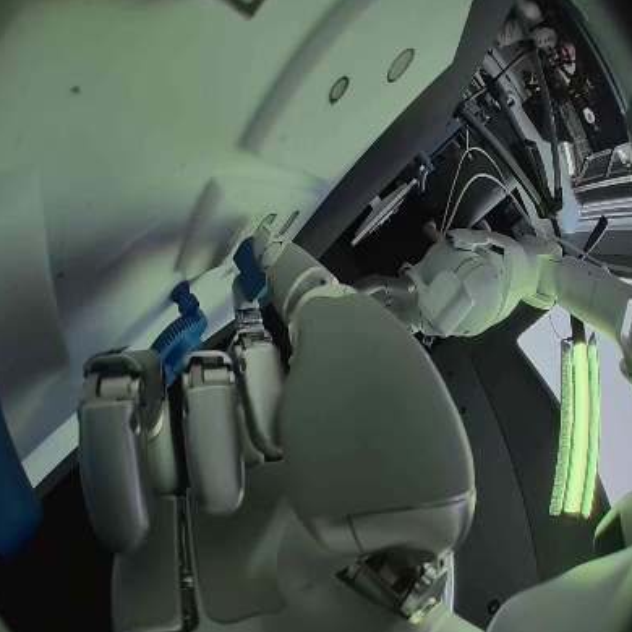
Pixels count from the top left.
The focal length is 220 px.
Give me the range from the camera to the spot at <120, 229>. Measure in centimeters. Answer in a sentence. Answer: In this image, the depth of the spot at <120, 229> is roughly 5.6cm.
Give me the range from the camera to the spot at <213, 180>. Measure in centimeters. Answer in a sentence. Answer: In this image, the depth of the spot at <213, 180> is roughly 8.3cm.
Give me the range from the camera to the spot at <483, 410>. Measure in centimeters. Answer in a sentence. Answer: In this image, the depth of the spot at <483, 410> is roughly 174.4cm.
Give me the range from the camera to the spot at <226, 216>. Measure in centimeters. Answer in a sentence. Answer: In this image, the depth of the spot at <226, 216> is roughly 10.2cm.
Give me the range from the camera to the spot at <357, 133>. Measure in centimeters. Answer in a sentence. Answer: In this image, the depth of the spot at <357, 133> is roughly 13.9cm.
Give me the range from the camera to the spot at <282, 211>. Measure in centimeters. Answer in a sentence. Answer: In this image, the depth of the spot at <282, 211> is roughly 15.6cm.
